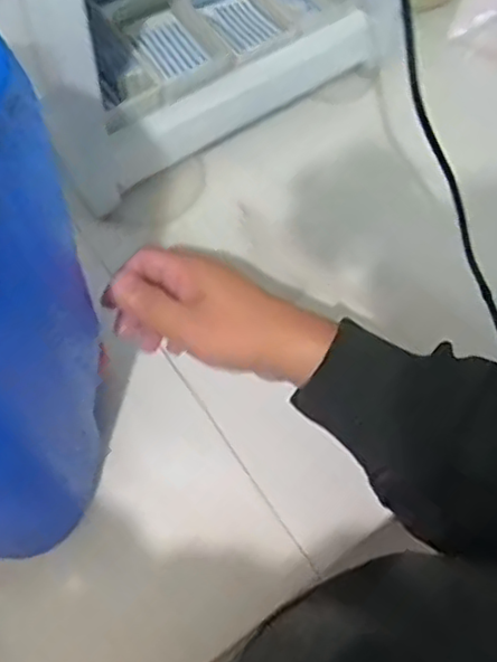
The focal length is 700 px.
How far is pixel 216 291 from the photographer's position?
1.488 feet

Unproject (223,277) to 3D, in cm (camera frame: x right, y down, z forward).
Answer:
(-1.7, -3.6, 46.1)

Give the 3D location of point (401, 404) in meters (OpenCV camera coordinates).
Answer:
(0.093, 0.043, 0.450)

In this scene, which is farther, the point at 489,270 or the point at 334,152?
the point at 489,270

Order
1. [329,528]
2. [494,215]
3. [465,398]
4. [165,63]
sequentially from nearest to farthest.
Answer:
[465,398] → [329,528] → [165,63] → [494,215]

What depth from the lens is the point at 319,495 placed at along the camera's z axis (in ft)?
1.770

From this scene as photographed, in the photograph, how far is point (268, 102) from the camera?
71.9 centimetres

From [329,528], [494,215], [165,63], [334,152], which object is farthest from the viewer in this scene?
[494,215]

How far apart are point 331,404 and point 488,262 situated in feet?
1.686

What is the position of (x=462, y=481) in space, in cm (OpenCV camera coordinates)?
(12.6, 8.6, 44.3)

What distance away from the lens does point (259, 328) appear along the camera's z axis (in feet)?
1.478

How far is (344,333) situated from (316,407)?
0.169 feet

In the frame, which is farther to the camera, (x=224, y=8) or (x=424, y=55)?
(x=424, y=55)

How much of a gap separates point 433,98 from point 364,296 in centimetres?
27.0

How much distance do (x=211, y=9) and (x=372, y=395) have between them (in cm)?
42.4

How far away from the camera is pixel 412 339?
637 millimetres

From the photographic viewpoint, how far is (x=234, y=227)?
656 mm

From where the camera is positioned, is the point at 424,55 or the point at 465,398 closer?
the point at 465,398

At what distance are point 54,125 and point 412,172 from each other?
0.346 metres

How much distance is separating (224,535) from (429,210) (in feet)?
1.166

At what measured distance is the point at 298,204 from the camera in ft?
2.212

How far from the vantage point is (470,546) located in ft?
1.478

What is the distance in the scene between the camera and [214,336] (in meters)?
0.454
